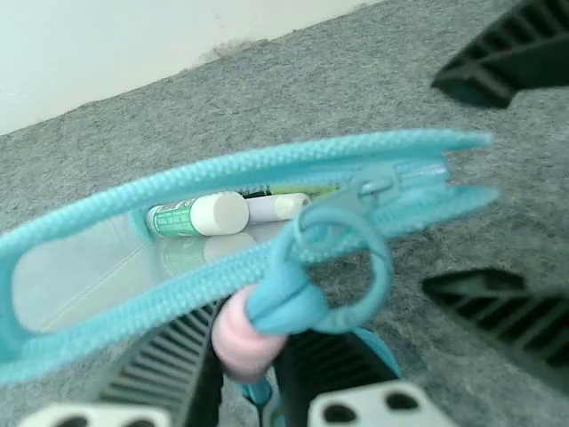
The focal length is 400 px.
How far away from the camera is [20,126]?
1.310 ft

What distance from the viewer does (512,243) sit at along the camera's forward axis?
0.219 meters

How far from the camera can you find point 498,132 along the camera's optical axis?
269 mm

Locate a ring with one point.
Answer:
(342, 267)

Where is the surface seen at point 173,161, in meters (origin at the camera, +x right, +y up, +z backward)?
(-0.087, 0.043, -0.321)

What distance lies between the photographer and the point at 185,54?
0.396m

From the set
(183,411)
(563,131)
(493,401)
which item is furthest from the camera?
(563,131)

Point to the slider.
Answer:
[378, 185]

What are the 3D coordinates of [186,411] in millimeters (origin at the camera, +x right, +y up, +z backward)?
(-18, -36, -74)

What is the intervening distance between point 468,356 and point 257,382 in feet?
0.406

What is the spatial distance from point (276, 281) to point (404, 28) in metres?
0.355

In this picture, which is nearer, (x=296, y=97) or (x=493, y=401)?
(x=493, y=401)

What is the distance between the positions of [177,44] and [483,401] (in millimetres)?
376

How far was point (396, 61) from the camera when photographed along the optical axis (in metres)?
0.340

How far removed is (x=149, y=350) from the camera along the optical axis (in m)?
0.089

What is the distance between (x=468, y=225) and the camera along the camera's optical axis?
0.757 feet

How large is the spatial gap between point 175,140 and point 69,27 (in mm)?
142

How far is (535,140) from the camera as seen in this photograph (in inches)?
10.21

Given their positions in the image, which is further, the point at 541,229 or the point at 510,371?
the point at 541,229

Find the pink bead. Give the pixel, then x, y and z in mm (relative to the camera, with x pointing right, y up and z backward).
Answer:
(238, 338), at (-10, -27, -89)
